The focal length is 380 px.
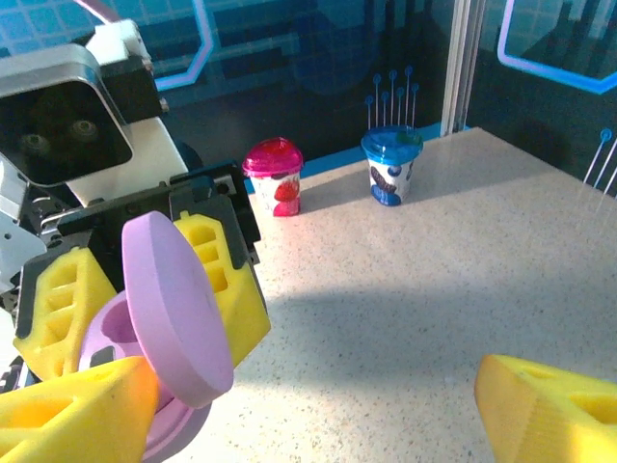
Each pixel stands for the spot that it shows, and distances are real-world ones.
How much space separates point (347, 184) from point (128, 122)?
0.570 metres

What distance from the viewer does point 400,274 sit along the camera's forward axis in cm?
51.8

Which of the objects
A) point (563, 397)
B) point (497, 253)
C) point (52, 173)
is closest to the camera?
point (563, 397)

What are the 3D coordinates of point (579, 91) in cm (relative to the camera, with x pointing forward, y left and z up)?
(59.8, -43.2, 23.1)

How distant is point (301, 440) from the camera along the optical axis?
0.364m

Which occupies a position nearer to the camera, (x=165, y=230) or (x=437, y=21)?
(x=165, y=230)

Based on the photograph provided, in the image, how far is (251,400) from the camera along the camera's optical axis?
40.1 cm

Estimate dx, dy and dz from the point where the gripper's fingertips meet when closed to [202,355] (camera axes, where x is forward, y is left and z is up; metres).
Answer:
(0.001, 0.028, 0.005)

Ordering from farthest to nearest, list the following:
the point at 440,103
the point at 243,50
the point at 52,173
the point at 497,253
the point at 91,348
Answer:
1. the point at 440,103
2. the point at 243,50
3. the point at 497,253
4. the point at 52,173
5. the point at 91,348

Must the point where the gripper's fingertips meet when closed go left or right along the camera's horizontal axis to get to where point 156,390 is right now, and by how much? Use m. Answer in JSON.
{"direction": "left", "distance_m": 0.040}

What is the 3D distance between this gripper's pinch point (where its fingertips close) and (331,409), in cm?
32.6

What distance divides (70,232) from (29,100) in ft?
0.211

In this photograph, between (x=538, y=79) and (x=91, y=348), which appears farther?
(x=538, y=79)

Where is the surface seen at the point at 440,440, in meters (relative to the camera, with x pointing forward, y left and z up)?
(0.352, -0.122, -0.193)

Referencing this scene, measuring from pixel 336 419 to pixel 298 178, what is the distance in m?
0.356

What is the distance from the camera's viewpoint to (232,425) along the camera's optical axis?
0.382 meters

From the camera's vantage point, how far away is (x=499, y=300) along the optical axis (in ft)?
1.529

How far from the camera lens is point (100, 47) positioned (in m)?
0.154

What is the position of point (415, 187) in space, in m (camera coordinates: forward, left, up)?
(0.671, -0.189, 0.085)

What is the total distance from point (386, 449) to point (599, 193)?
0.541 m

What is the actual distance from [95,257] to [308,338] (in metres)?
0.328

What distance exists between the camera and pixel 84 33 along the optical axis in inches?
21.33

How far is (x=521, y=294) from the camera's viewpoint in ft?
1.538

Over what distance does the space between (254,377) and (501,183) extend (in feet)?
1.715

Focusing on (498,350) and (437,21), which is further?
(437,21)

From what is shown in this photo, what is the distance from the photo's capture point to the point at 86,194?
0.590ft

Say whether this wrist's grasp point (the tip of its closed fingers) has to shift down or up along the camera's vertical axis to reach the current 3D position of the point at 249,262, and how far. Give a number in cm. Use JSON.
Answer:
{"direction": "up", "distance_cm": 2.4}
